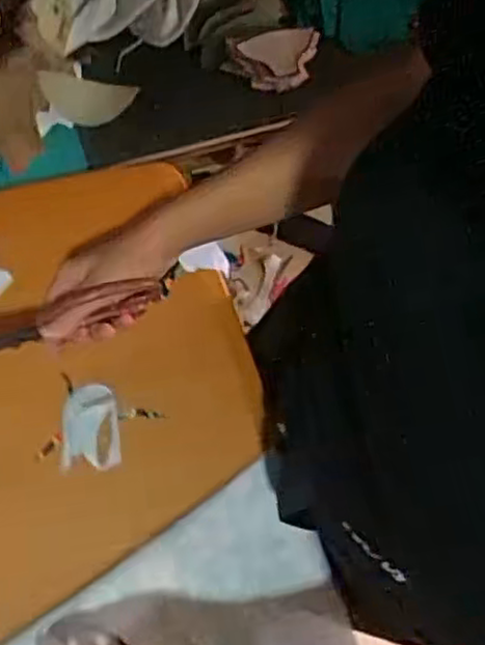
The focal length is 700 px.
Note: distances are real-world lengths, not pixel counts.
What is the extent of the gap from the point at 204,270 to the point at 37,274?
0.15 meters

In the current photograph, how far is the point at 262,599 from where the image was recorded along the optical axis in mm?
575

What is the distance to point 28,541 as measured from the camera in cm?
57.5

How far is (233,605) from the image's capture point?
0.57m

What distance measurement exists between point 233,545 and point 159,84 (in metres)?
0.49

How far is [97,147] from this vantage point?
2.488ft

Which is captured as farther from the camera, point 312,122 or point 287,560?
point 287,560

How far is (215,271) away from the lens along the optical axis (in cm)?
63.5

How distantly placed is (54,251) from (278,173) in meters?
0.23

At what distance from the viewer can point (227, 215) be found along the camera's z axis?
1.615 feet

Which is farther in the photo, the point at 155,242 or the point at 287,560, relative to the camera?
the point at 287,560

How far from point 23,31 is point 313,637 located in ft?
2.07

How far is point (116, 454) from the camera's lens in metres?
0.59

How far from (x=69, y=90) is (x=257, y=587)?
52.4cm

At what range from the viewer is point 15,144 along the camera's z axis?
736 millimetres

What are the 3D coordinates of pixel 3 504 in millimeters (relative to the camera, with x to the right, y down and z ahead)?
(-194, 145, 578)

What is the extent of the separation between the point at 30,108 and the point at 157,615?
0.51 meters

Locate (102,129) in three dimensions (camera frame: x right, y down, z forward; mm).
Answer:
(-157, -218, 756)

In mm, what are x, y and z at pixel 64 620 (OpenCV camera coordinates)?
(-133, 217, 543)

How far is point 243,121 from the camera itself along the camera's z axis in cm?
78.4
